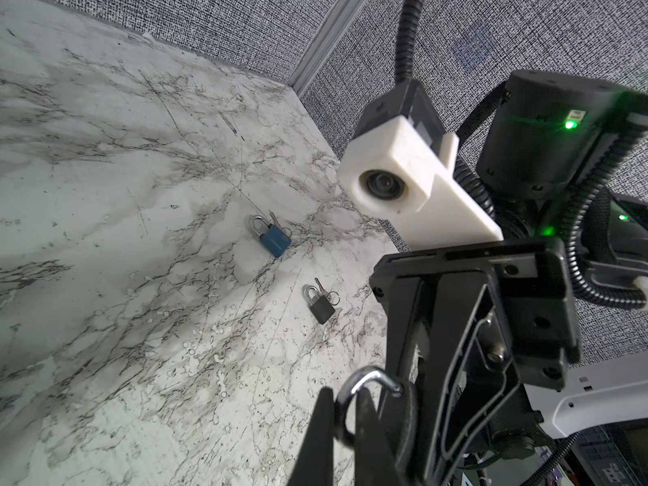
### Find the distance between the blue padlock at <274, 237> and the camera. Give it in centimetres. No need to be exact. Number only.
38

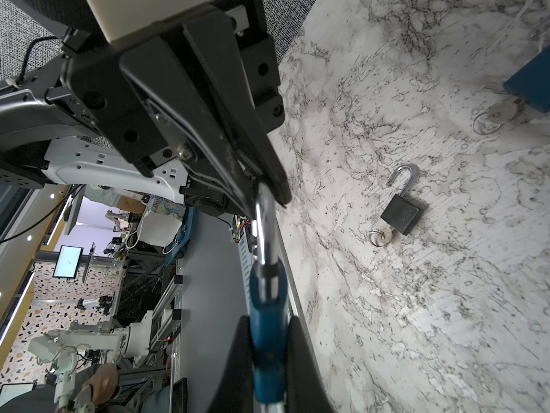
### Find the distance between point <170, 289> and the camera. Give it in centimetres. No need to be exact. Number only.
80

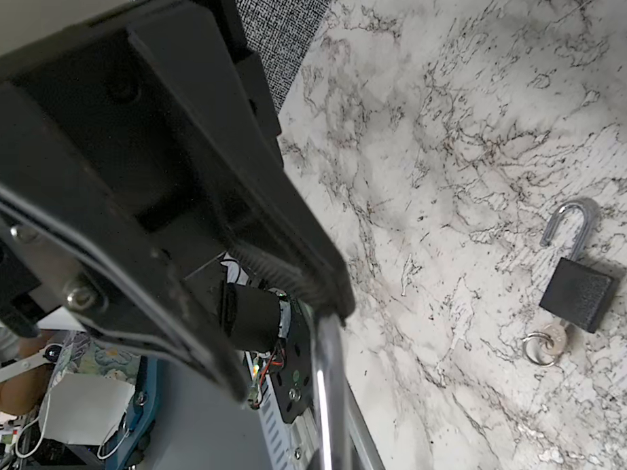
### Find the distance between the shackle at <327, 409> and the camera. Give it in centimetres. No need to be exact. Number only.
7

